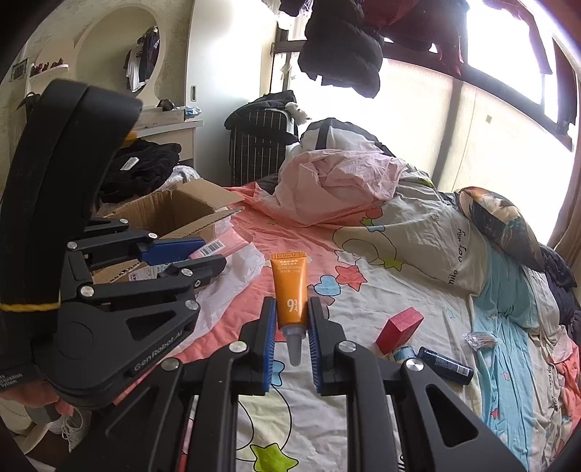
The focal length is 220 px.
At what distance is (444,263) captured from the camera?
1.577 ft

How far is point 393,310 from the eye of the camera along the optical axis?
42.3cm

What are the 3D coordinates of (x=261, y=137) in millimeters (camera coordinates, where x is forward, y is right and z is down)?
(933, -137, -513)

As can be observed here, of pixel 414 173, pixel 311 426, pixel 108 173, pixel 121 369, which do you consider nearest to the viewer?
pixel 121 369

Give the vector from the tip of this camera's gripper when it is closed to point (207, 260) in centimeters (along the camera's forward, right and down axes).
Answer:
(1.4, -5.8, -2.8)

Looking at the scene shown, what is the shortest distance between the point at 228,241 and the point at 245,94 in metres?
1.385

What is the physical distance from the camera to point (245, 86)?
111.1 cm

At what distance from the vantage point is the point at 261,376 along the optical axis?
6.8cm

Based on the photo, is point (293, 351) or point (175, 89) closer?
point (293, 351)

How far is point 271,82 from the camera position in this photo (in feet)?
4.453

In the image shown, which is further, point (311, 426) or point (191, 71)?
point (191, 71)

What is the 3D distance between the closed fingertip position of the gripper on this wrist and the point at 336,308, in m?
0.314

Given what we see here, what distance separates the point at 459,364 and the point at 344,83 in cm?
117.6

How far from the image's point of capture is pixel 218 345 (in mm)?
326

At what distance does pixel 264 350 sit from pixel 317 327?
0.087 ft

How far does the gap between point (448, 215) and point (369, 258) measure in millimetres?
274

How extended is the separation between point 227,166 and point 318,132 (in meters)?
0.737

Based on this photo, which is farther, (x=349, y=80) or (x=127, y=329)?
(x=349, y=80)

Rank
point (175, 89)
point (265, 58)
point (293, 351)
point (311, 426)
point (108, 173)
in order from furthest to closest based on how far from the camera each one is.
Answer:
point (265, 58) → point (175, 89) → point (108, 173) → point (311, 426) → point (293, 351)

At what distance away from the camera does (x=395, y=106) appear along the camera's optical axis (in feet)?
3.391

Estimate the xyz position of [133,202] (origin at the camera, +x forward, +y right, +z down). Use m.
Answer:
(0.357, -0.313, -0.092)

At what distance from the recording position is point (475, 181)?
3.161 ft

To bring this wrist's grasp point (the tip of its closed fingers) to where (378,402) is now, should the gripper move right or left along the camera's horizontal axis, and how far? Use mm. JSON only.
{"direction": "right", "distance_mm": 24}

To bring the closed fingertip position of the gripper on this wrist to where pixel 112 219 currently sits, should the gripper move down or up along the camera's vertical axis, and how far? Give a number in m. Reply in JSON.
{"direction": "up", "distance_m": 0.057}

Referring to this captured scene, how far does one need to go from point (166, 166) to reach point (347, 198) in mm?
510

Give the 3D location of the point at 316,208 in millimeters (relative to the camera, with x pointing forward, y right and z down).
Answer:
(616, 70, -111)

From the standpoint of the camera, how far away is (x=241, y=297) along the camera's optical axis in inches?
16.15
